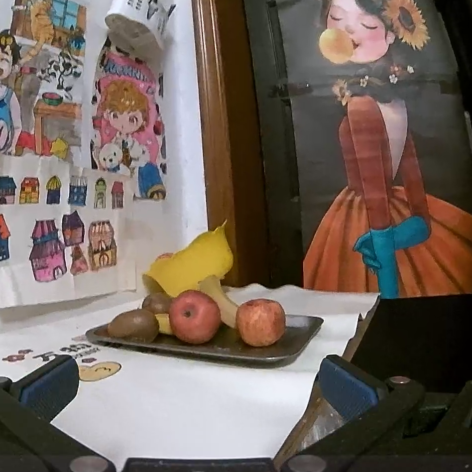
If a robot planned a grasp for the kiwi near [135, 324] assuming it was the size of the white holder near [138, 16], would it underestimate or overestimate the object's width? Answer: overestimate
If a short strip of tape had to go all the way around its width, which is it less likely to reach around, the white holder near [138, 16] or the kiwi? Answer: the white holder
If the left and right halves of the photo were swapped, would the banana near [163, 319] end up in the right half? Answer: yes
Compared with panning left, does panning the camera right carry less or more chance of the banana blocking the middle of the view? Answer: less
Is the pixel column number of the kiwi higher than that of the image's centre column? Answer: no
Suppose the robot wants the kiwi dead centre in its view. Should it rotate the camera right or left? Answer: left
